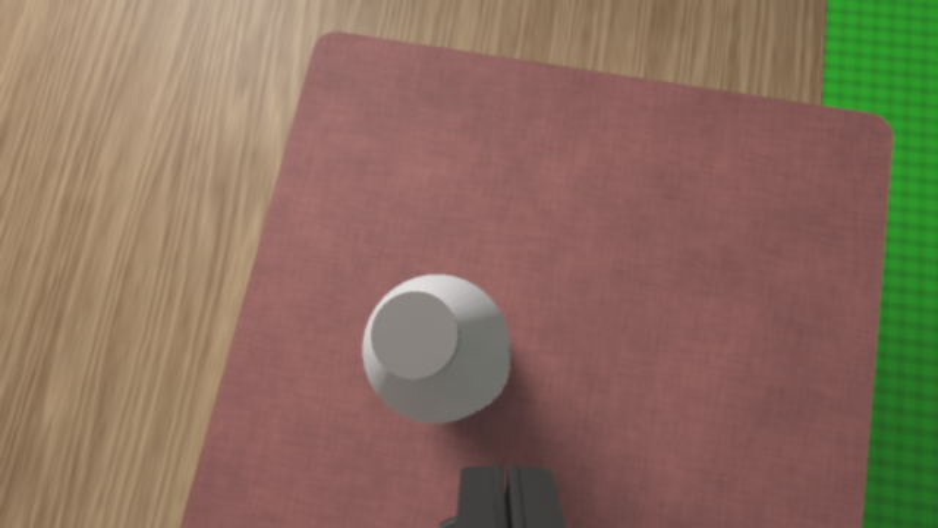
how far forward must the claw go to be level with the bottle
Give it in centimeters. 9.1
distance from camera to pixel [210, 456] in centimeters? 40.7
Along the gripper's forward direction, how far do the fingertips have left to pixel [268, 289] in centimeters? 28.1
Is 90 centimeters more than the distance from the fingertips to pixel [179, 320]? yes
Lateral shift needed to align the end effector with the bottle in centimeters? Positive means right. -1.8
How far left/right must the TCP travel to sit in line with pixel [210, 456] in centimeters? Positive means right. -17.4
